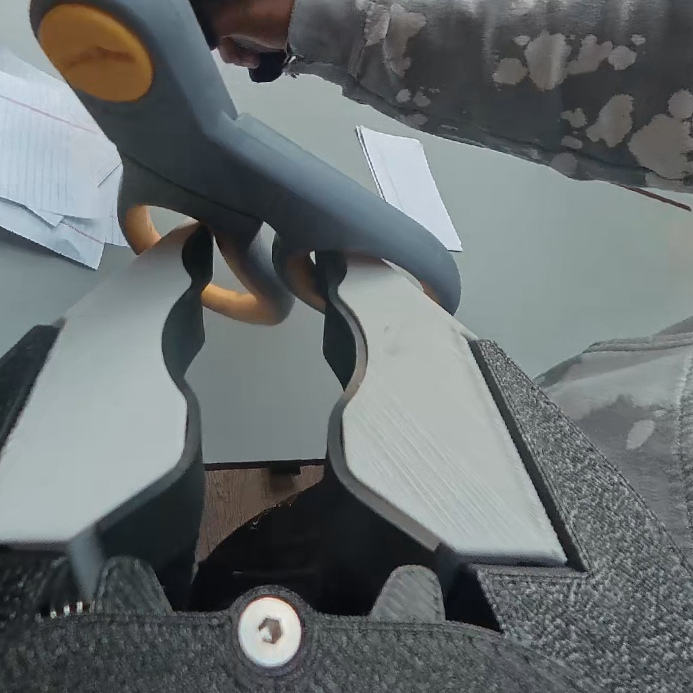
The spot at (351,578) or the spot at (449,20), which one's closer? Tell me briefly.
Looks like the spot at (449,20).
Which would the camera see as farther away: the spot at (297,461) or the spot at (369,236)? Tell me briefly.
The spot at (297,461) is further away.
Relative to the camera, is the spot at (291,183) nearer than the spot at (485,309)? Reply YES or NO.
YES
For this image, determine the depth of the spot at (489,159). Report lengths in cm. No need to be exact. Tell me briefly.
Estimated at 99 centimeters.
